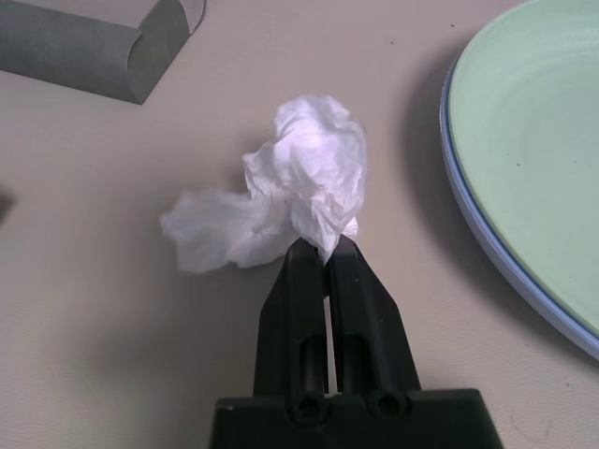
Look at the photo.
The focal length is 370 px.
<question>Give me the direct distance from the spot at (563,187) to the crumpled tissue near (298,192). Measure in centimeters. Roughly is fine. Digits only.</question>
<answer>12</answer>
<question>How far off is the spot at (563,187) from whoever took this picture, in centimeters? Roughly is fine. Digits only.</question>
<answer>15</answer>
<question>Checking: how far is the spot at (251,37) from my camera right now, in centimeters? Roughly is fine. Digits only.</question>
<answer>20</answer>
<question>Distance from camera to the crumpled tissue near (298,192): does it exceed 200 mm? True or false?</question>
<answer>False</answer>
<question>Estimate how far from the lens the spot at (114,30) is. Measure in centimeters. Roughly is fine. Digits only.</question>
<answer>16</answer>
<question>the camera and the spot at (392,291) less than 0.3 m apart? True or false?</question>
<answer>True</answer>
